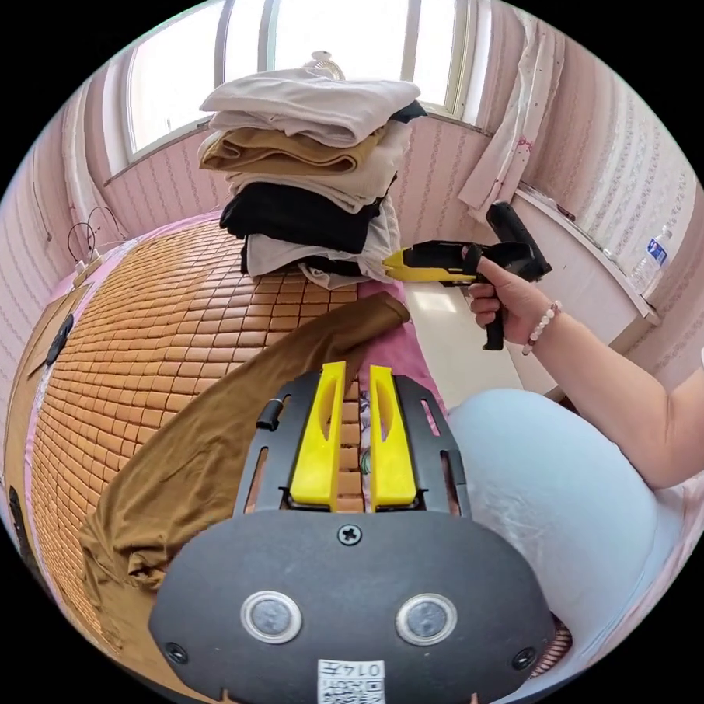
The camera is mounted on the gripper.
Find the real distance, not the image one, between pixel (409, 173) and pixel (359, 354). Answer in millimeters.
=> roughly 1160 mm
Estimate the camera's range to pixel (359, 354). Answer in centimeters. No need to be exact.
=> roughly 27 cm
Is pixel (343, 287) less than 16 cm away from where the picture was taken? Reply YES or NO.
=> NO
